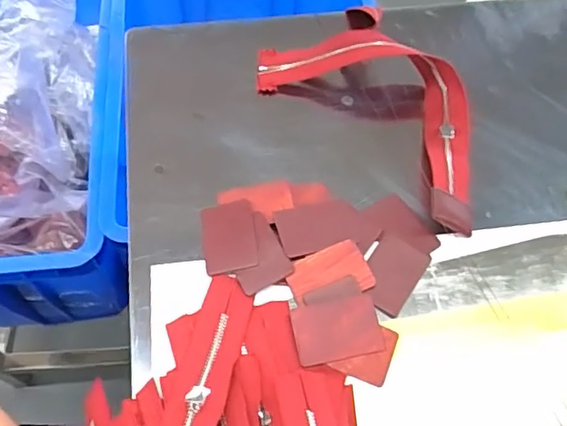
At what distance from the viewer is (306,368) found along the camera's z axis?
0.322 m

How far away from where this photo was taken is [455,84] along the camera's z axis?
425 mm

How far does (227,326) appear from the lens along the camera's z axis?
336mm

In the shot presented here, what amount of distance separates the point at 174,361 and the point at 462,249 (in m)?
0.203

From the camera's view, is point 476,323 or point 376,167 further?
point 376,167

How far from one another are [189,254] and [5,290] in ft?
1.116

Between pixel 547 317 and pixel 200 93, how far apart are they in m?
0.299

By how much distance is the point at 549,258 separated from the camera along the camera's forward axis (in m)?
0.371

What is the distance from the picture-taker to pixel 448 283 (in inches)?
14.16

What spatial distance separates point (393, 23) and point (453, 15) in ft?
0.198

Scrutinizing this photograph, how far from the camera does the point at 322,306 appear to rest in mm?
340

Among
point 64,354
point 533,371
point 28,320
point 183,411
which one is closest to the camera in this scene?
point 183,411

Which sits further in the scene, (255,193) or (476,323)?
(255,193)

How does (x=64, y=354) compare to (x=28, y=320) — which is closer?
(x=28, y=320)

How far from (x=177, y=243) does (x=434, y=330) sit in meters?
0.176

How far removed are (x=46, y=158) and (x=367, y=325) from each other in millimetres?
483

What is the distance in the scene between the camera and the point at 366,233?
1.225 ft

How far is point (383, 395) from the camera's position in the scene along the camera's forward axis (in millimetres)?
321

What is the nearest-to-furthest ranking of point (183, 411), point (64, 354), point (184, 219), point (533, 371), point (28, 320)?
point (183, 411), point (533, 371), point (184, 219), point (28, 320), point (64, 354)

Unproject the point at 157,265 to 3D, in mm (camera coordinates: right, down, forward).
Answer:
(-82, 34, 359)

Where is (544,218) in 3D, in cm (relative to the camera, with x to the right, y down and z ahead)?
(18.5, 0.4, 38.9)

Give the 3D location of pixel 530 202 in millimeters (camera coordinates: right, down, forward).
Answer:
(179, -7, 397)

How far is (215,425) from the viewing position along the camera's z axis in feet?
0.964
